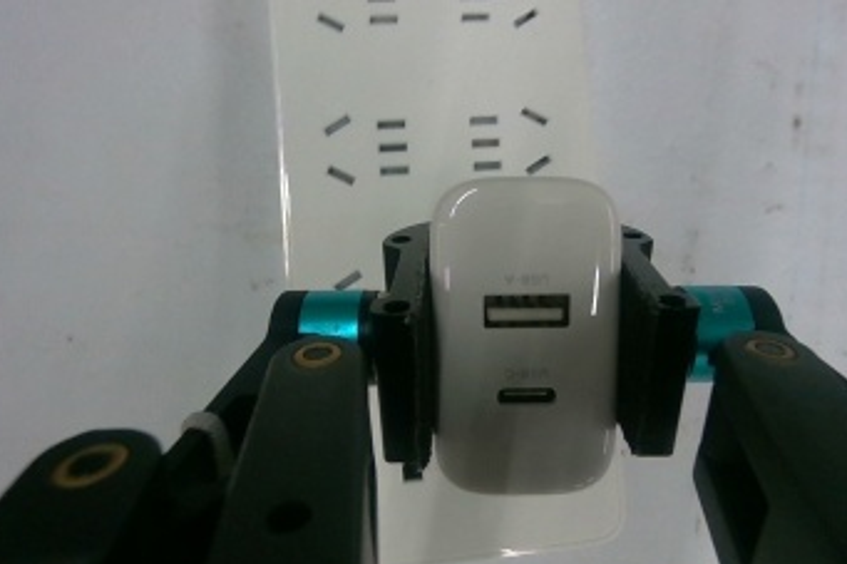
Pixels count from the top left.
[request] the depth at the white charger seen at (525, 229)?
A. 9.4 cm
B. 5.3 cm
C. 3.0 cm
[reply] A
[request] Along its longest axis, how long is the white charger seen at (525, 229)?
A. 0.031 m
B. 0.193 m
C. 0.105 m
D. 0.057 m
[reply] D
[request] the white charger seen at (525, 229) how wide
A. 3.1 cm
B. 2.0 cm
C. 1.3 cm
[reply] A
